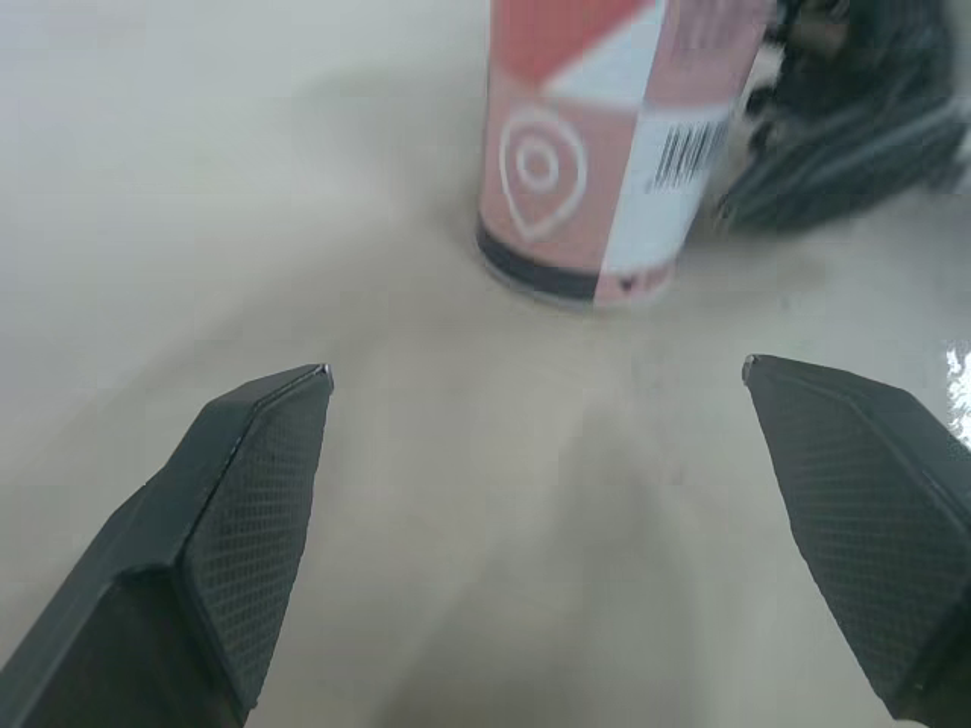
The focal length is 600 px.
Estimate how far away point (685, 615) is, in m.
0.113
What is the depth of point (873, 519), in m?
0.069
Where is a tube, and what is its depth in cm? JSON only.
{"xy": [600, 152], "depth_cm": 14.0}
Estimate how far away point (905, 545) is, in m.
0.064
